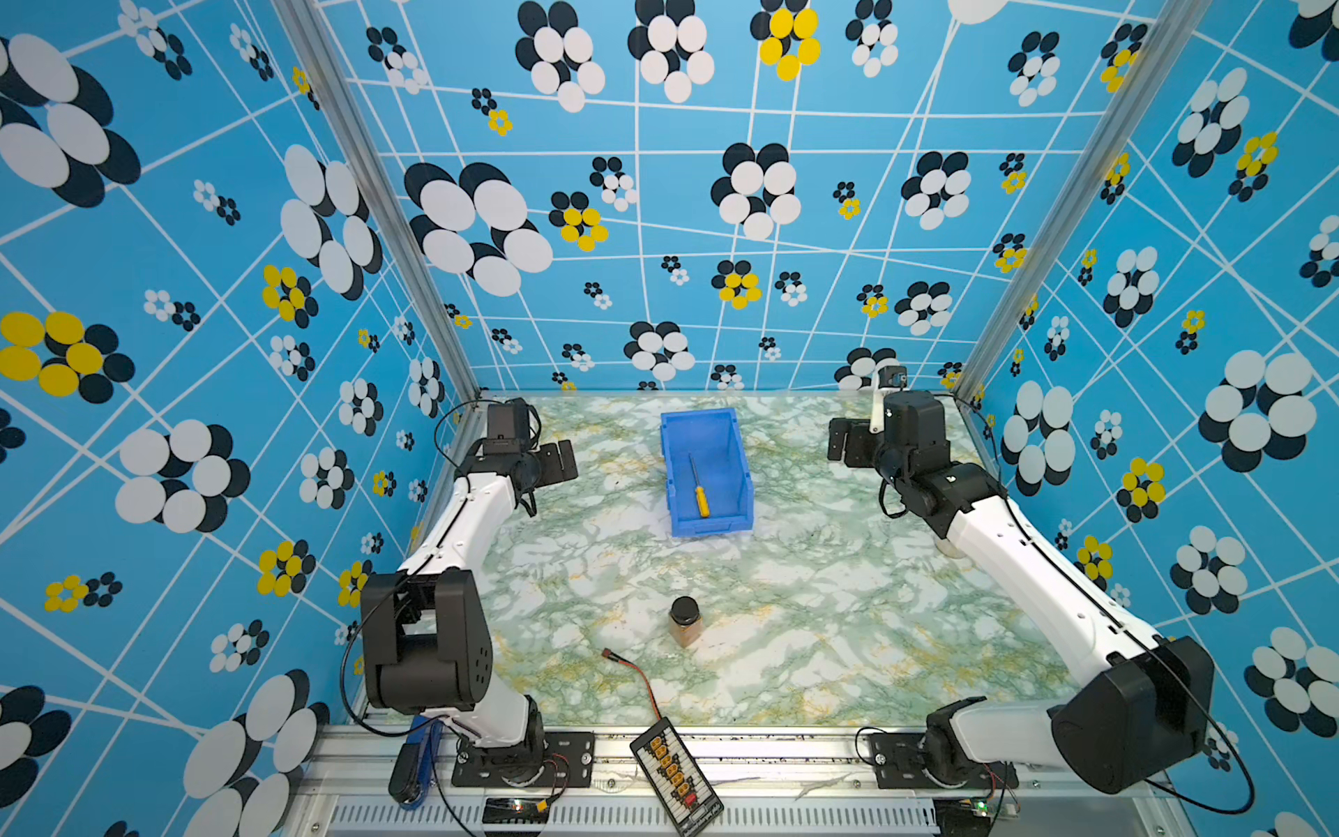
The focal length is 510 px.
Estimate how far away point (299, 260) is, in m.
0.74
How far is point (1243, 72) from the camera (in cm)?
63.3
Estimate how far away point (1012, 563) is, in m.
0.49
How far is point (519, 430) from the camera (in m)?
0.72
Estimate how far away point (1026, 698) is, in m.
0.80
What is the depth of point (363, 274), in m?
0.87
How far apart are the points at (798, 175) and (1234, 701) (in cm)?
95.7
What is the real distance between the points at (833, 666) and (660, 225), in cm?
82.8
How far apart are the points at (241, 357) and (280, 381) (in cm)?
8.5
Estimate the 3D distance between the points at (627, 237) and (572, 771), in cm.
88.9
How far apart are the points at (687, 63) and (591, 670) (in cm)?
95.4
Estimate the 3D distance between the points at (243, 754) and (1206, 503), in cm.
128.2
